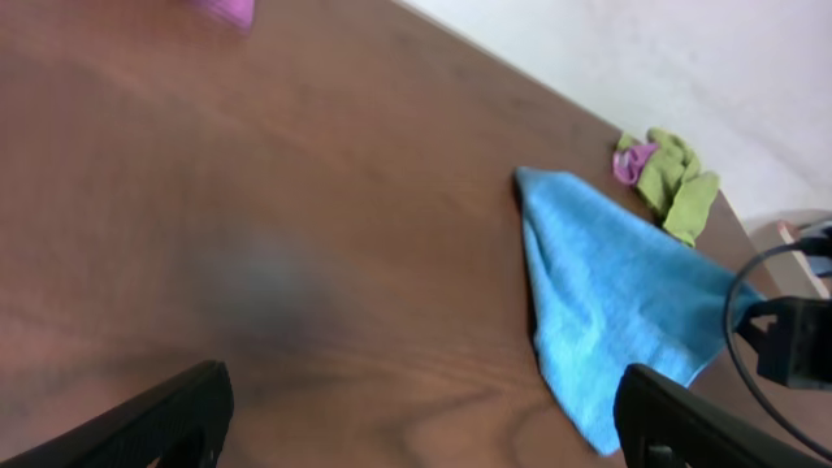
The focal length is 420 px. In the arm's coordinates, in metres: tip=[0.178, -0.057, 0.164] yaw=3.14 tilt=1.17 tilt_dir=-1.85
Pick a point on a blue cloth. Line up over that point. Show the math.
Blue cloth: at (628, 290)
Going straight down, the gripper lands: below the picture
Gap right in the picture ≈ 0.334 m
Gap up in the picture ≈ 0.182 m
Picture right, in the arm's axes = (cos(yaw), sin(yaw)) = (cos(3.14), sin(3.14)) = (-1.000, 0.002)
Picture up, in the arm's axes = (-sin(yaw), cos(yaw)) = (-0.002, -1.000)
Move = gap right × picture right + gap up × picture up = 0.334 × (-1.000, 0.002) + 0.182 × (-0.002, -1.000) = (-0.334, -0.181) m
Target = tip + move = (0.178, -0.057) + (-0.334, -0.181) = (-0.156, -0.238) m
Length of the move = √((-0.334)² + (-0.181)²) = 0.380 m
Lined up before the move (within 0.02 m)? 0.380 ≥ 0.02, so no
